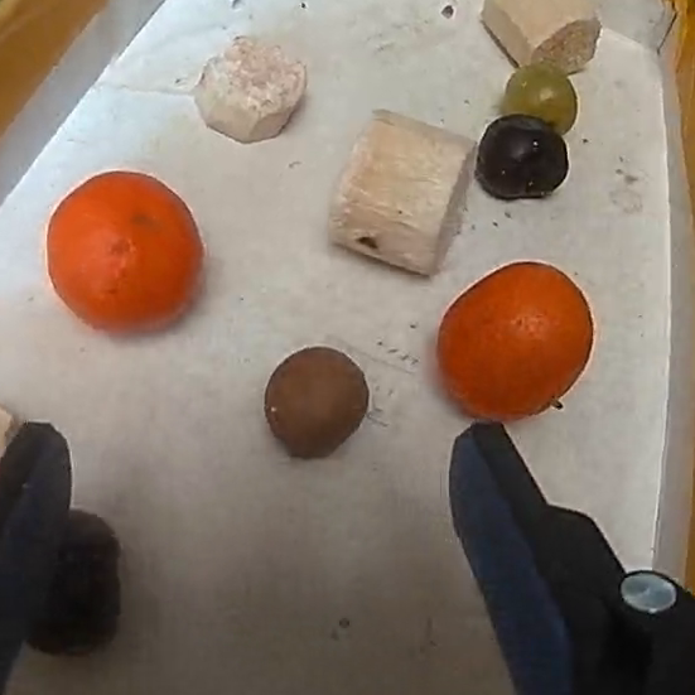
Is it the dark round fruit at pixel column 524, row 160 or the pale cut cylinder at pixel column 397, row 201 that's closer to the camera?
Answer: pale cut cylinder
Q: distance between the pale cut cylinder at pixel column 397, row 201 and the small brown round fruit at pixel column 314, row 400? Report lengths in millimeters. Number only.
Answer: 51
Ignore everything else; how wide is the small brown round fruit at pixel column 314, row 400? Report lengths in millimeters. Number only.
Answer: 22
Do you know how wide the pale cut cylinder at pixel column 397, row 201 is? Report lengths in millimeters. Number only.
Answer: 29
